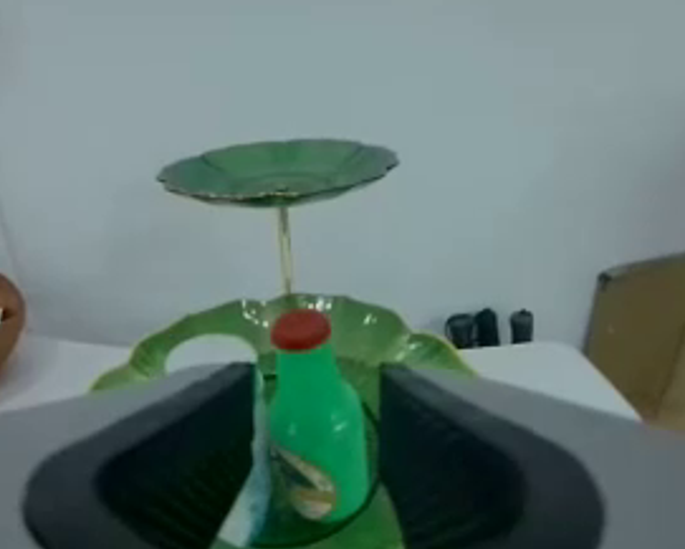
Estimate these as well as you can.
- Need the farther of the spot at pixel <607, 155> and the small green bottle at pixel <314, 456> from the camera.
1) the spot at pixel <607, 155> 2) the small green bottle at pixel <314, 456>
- 1) the spot at pixel <607, 155>
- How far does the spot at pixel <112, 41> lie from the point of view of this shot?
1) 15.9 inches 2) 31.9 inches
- 1) 15.9 inches
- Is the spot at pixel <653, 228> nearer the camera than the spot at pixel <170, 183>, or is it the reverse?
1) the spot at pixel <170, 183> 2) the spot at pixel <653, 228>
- 1) the spot at pixel <170, 183>
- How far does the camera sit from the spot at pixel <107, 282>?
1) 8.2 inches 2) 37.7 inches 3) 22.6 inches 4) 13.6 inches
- 3) 22.6 inches
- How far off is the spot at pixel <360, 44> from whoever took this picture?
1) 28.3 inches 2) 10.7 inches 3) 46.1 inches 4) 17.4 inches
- 4) 17.4 inches
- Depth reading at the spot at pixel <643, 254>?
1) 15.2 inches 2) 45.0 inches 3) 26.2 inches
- 3) 26.2 inches
